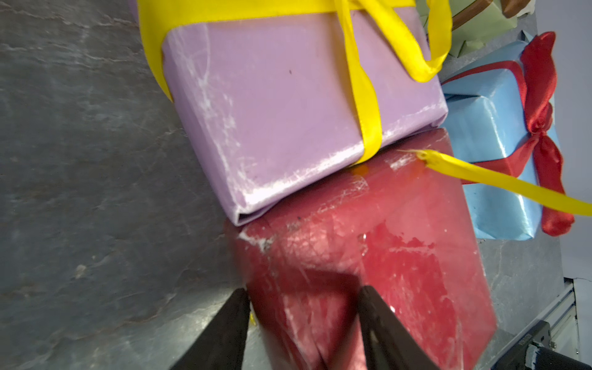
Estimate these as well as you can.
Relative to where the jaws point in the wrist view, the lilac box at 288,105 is 0.08 meters up.
